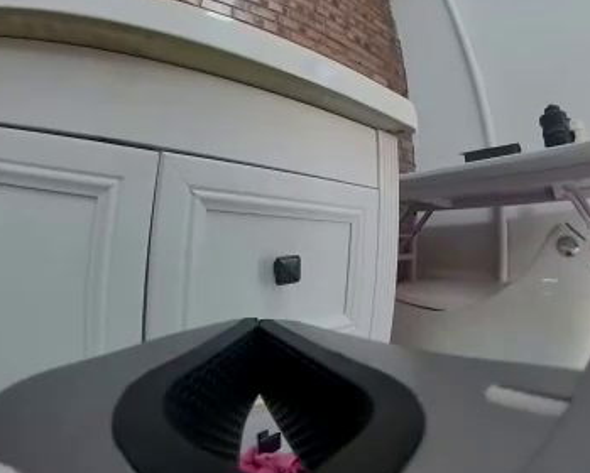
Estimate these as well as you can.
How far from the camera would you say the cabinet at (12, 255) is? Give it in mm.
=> Roughly 137 millimeters from the viewpoint.
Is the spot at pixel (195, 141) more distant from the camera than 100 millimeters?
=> yes
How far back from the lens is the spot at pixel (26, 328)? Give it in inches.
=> The spot at pixel (26, 328) sits about 5.7 inches away.
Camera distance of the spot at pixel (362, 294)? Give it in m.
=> It's about 0.352 meters away.
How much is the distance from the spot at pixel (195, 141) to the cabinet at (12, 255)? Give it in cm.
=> About 19.8 centimeters apart.
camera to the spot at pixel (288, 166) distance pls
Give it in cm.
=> About 27.8 centimeters.
